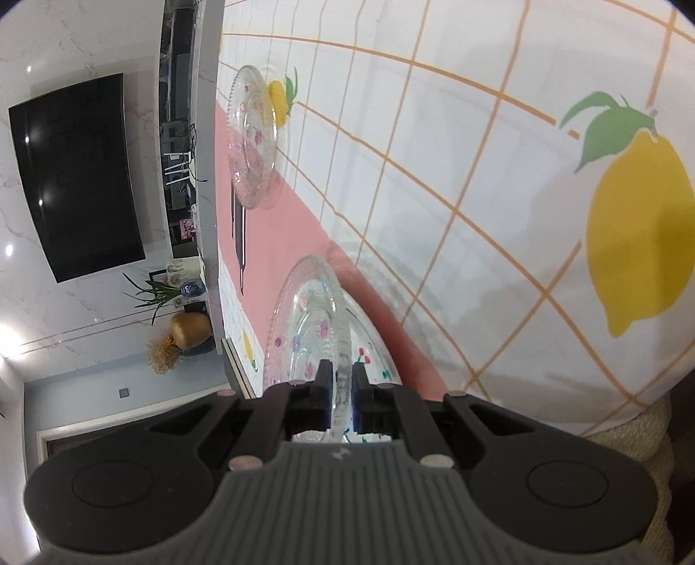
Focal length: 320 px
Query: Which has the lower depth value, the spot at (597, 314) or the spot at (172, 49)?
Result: The spot at (597, 314).
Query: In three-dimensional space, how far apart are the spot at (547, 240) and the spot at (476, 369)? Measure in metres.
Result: 0.064 m.
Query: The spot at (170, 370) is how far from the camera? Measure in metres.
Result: 2.536 m.
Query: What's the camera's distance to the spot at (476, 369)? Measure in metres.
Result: 0.129 m.
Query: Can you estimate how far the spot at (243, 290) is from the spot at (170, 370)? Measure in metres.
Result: 2.550 m.
